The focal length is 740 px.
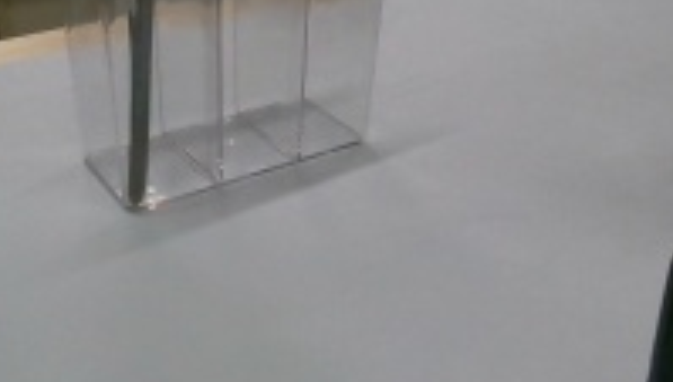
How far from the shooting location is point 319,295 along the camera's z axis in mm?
266

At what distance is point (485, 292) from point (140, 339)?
12.5 centimetres

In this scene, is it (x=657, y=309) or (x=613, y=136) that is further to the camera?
(x=613, y=136)

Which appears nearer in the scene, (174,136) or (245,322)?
(245,322)

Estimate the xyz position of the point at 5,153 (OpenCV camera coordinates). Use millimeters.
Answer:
(-158, -18, 335)

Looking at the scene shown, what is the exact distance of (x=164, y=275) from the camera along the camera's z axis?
0.877 feet

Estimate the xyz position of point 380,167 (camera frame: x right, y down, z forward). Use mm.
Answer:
(19, -10, 346)

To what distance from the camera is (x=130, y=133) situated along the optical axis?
28.1cm

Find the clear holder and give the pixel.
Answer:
[265,52]

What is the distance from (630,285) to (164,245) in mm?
176

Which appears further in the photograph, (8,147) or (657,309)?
(8,147)

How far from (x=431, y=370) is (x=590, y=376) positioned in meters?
0.050

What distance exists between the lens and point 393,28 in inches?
19.72

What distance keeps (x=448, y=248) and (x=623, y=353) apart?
74 mm

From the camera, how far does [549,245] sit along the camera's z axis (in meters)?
0.303

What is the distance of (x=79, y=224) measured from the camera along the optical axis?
29.1cm

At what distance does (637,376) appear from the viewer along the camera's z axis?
0.803 ft

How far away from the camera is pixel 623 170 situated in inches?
14.08
